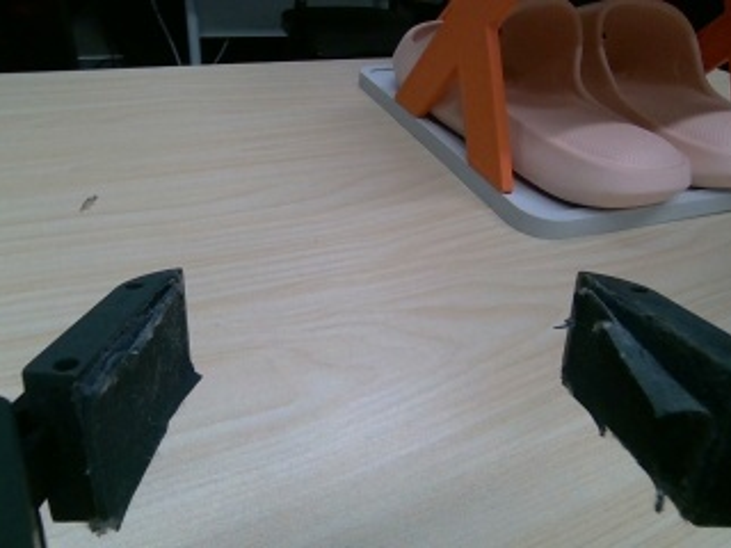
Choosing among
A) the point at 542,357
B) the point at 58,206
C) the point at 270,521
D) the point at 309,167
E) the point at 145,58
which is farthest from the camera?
the point at 145,58

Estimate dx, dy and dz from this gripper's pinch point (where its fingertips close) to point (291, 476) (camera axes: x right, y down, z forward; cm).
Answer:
(-2.6, 5.5, 3.8)

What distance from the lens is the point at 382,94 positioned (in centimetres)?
39.9

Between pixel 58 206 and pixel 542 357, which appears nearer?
pixel 542 357

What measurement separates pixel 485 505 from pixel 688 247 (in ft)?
0.692

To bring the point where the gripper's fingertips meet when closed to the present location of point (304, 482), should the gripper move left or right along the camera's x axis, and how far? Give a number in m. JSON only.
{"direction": "left", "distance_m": 0.021}

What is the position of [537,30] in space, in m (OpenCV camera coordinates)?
(0.122, -0.173, 0.358)

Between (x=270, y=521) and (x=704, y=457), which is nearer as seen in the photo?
(x=704, y=457)

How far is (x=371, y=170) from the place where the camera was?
314mm

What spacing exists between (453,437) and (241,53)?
2.170 metres

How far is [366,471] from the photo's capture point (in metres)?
0.156

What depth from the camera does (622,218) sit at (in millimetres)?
284

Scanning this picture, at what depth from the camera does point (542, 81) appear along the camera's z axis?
1.195 feet

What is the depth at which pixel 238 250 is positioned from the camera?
0.772 ft

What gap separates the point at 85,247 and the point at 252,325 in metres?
0.095

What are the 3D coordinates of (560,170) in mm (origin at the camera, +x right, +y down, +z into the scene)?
(105, -56, 275)

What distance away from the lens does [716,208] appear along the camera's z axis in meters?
0.315

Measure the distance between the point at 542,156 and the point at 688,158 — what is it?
9.6cm

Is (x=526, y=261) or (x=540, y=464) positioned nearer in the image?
(x=540, y=464)

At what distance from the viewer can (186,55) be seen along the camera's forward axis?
6.288 feet

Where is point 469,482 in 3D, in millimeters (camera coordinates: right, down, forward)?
(32, 66, 158)

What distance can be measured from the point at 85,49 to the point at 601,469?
2.451 metres

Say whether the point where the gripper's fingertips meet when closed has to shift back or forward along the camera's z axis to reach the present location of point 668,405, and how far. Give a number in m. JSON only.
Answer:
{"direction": "back", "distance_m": 0.042}

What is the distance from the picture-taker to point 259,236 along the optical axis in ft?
0.806

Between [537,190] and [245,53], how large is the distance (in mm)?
2044

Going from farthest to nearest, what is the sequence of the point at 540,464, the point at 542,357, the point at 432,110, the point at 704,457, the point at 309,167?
the point at 432,110 > the point at 309,167 > the point at 542,357 > the point at 540,464 > the point at 704,457

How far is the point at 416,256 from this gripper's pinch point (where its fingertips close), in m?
0.137
